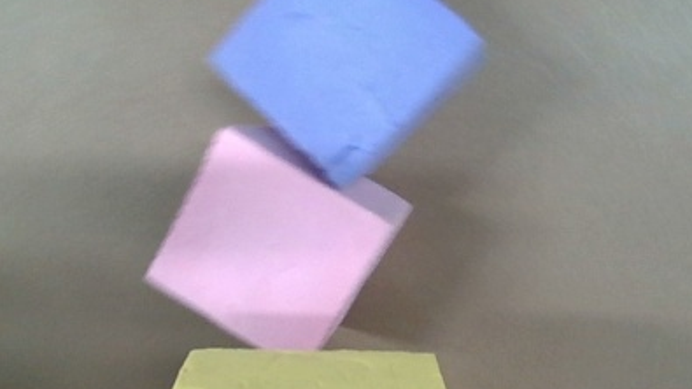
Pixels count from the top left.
Sorting the pale pink block located at column 270, row 253 and the light blue block located at column 347, row 48 by pixel row counted from the top, largest first, which ends up first in the list: the light blue block located at column 347, row 48 or the pale pink block located at column 270, row 253? the pale pink block
Rotating the picture 90 degrees counterclockwise, which would sit farther right, the pale pink block located at column 270, row 253 or the light blue block located at column 347, row 48? the pale pink block
